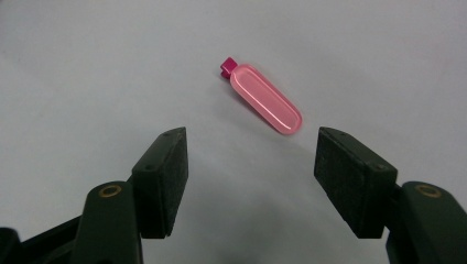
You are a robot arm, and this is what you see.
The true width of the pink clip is 0.6 inches.
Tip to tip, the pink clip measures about 2.1 inches.
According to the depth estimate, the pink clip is 5.1 inches from the camera.
